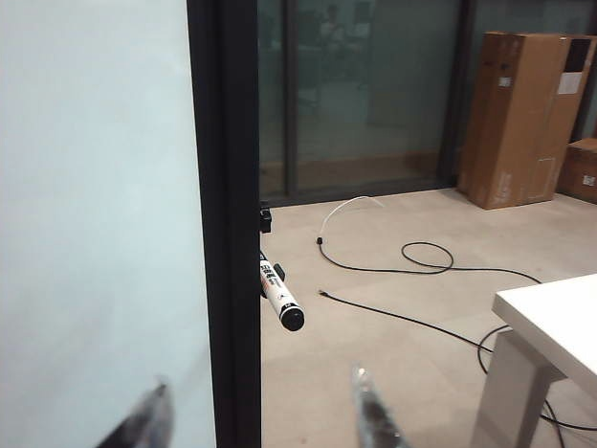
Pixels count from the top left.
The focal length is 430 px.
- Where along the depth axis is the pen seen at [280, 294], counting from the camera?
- Roughly 29.7 centimeters
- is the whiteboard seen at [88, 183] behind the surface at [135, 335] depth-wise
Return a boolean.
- False
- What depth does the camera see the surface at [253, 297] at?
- Roughly 31.8 centimeters
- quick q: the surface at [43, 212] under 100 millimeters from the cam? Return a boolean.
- False
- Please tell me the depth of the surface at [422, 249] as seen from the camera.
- Roughly 224.1 centimeters
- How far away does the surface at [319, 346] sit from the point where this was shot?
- Roughly 155.4 centimeters
